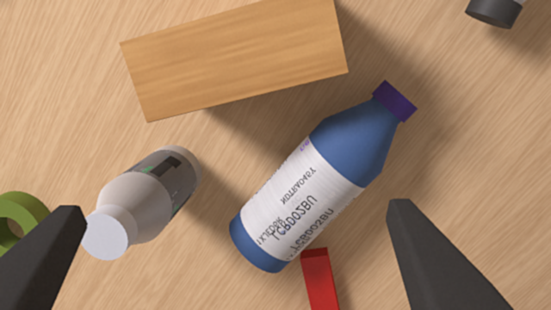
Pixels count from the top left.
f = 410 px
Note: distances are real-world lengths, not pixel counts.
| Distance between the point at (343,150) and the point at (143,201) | 13.1 centimeters |
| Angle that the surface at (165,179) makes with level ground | 90° |
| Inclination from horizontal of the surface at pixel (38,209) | 90° |
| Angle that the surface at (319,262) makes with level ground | 0° |
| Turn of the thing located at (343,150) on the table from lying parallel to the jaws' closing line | 49° |
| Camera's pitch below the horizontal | 72° |
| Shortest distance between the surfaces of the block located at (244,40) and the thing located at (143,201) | 3.9 centimeters |
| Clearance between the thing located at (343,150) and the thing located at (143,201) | 3.7 centimeters |
